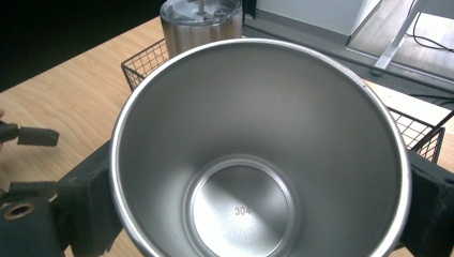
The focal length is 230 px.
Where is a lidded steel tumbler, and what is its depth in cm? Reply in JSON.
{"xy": [200, 21], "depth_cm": 22.0}
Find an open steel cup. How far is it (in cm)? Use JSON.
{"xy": [257, 161], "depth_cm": 11.2}
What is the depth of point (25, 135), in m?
0.283
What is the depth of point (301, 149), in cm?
9.7
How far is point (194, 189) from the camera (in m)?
0.104
